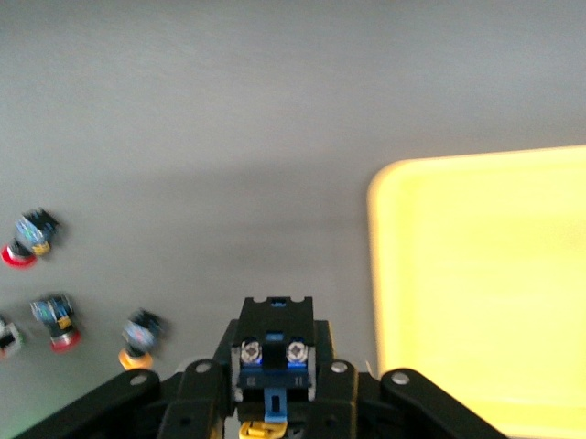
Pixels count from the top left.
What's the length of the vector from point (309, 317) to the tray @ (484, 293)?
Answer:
306 millimeters
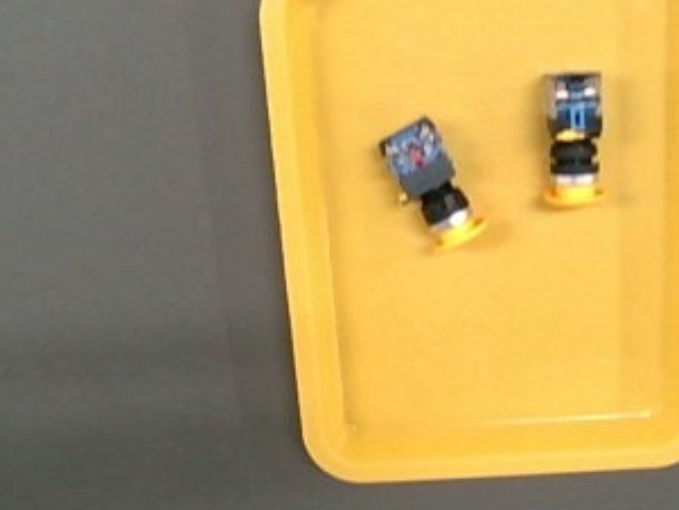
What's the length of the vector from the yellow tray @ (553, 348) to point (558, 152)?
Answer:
139 millimeters
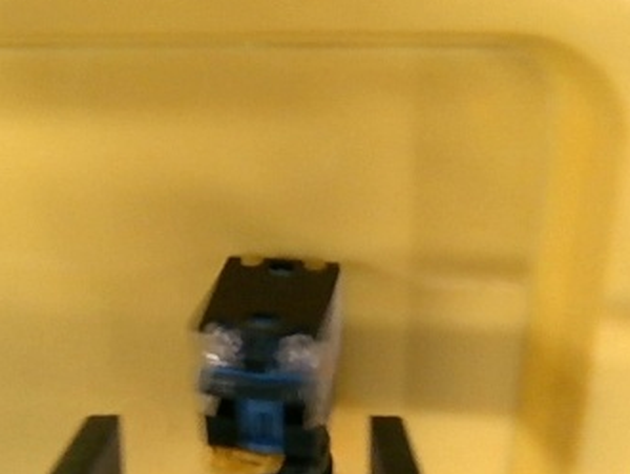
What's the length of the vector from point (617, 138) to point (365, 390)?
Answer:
99 millimeters
